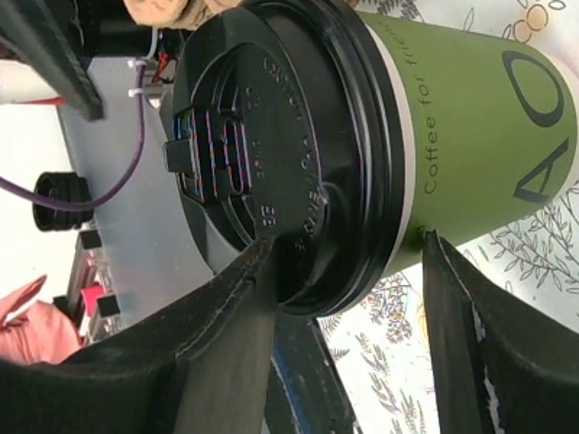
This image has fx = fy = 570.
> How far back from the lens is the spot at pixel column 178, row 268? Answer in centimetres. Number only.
59.6
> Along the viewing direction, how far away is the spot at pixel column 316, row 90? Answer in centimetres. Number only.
12.3
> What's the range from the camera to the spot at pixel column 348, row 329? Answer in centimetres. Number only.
33.9
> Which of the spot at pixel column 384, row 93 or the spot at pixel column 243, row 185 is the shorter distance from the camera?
spot at pixel column 384, row 93
